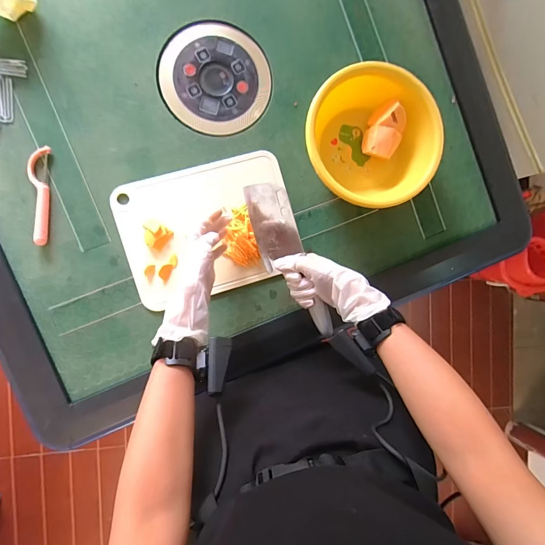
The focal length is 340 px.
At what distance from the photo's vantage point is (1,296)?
1.782 feet

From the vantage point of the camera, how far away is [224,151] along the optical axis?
23.23 inches

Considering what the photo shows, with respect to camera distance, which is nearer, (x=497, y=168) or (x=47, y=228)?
(x=47, y=228)

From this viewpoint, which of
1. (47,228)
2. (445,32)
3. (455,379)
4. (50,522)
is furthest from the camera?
(50,522)

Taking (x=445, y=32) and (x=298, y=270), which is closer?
(x=298, y=270)

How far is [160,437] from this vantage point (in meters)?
0.336

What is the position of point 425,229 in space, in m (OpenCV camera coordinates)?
(0.289, -0.080, 0.639)

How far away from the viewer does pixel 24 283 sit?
55.3cm

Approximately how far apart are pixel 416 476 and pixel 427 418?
5.7 centimetres

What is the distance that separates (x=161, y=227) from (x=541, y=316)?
180.1 cm

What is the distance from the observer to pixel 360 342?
0.439 metres

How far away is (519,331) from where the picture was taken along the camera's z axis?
1.583m

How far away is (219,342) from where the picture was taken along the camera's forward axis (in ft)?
1.397

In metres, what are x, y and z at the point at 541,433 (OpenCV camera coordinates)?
(1.207, 0.722, 1.525)

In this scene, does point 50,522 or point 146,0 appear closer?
point 146,0

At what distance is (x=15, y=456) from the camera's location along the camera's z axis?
1257 mm

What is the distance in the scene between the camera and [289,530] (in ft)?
0.765

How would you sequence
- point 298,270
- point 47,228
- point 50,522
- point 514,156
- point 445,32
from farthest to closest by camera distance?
point 50,522 → point 514,156 → point 445,32 → point 47,228 → point 298,270

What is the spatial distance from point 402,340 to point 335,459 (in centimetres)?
14.8

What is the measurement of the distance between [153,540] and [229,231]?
42.0cm

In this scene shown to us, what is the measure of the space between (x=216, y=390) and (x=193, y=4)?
0.619 m

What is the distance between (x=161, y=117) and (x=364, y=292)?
0.443 metres

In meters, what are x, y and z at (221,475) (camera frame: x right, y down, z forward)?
(-0.054, 0.215, 0.361)
